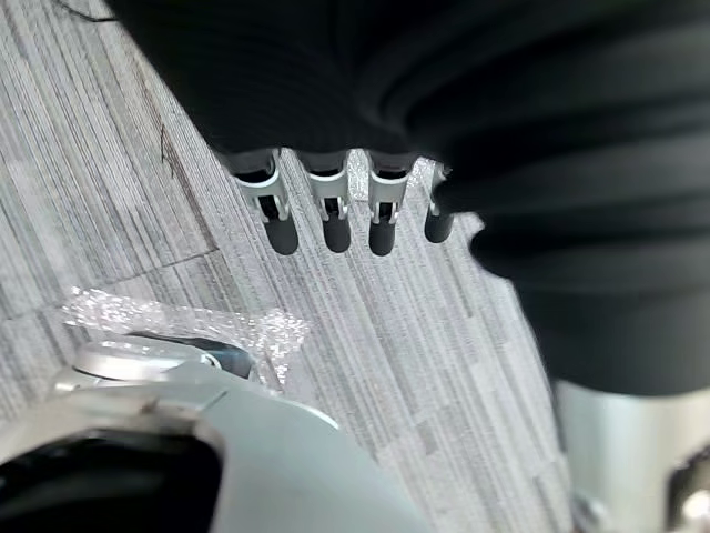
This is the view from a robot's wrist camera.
Q: Pixel (396, 364) — depth?
Options: 0.31 m | 0.60 m | 0.16 m | 1.18 m
A: 0.60 m
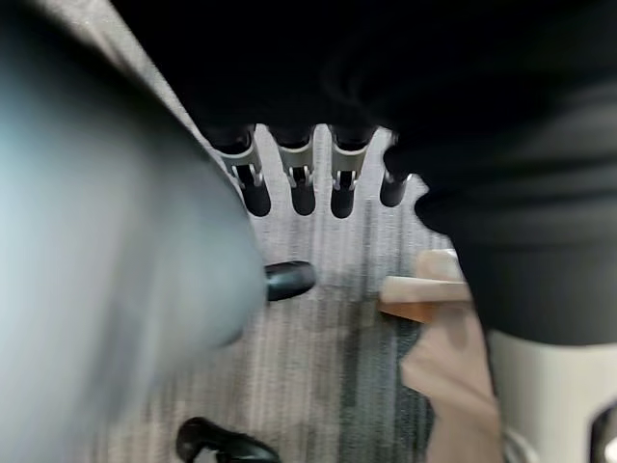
Q: Pixel (325, 304) — depth?
Options: 2.81 m | 0.57 m | 0.97 m | 1.65 m
A: 0.57 m
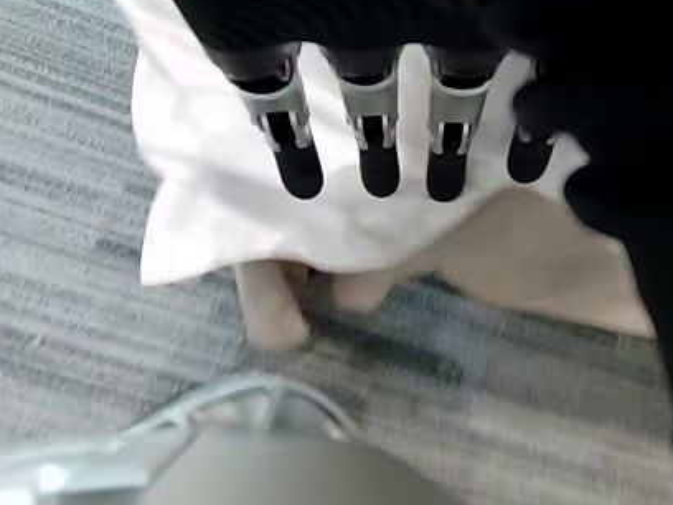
Q: Pixel (236, 403) — depth?
Options: 0.56 m | 1.08 m | 2.07 m | 3.98 m
A: 0.56 m
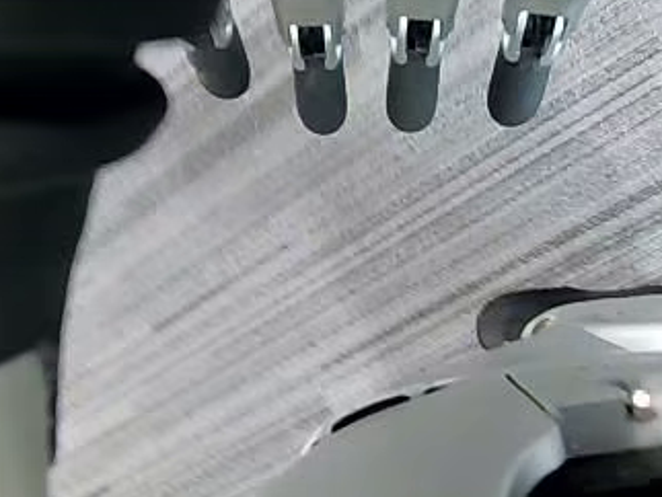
Q: Pixel (204, 352) — depth?
Options: 0.38 m | 0.65 m
A: 0.65 m
